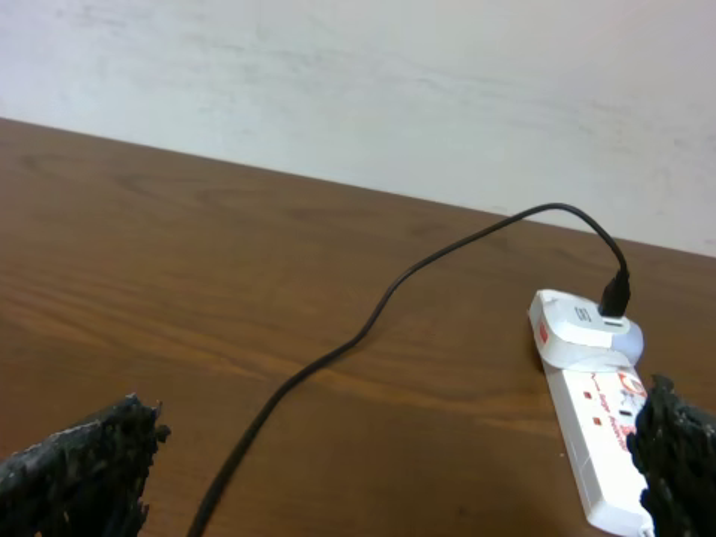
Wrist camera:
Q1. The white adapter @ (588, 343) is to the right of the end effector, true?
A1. yes

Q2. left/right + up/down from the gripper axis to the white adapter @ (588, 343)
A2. right 5.4 inches, then down 4.5 inches

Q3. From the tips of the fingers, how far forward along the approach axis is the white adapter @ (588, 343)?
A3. 8.1 inches

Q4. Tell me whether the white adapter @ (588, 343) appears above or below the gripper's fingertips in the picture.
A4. above

